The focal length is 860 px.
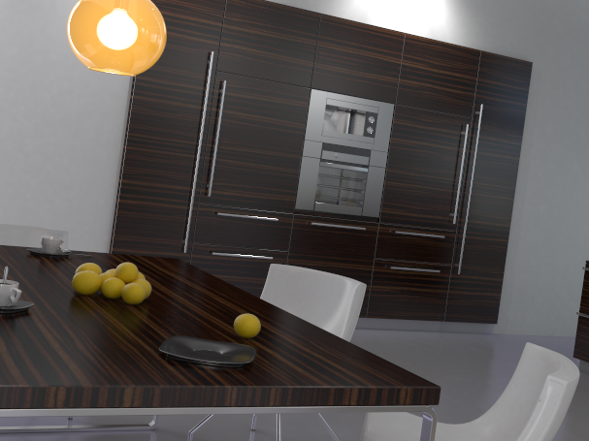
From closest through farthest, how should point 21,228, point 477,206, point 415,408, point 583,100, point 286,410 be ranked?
point 286,410 → point 415,408 → point 21,228 → point 477,206 → point 583,100

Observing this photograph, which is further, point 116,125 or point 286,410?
point 116,125

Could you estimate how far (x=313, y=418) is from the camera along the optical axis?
451 centimetres

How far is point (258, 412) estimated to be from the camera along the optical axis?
194cm

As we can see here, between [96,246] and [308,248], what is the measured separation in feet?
5.48

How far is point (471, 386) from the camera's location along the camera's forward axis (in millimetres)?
5701

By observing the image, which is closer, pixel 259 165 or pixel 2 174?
pixel 2 174

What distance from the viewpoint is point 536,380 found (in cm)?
274

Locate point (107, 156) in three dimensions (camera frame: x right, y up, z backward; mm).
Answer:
(-1337, 459, -6156)

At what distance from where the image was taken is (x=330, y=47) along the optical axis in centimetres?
677

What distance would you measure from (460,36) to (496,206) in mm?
1555

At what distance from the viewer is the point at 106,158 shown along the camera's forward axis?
6155mm

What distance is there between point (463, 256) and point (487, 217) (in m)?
0.42

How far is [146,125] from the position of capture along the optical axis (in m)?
6.19

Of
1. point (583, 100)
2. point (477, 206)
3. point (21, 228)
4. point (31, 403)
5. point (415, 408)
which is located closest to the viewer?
point (31, 403)

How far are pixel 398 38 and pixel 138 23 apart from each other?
4.37 m

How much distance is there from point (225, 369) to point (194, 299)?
927 millimetres

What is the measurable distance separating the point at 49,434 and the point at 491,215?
491 centimetres

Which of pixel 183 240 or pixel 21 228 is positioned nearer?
pixel 21 228

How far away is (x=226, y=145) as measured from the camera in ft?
21.3

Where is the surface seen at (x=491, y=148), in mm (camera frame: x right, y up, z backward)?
(1750, 638, -7587)

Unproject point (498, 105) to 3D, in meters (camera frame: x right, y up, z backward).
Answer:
(1.81, 1.03, -7.57)

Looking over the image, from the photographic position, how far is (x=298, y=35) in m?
6.63
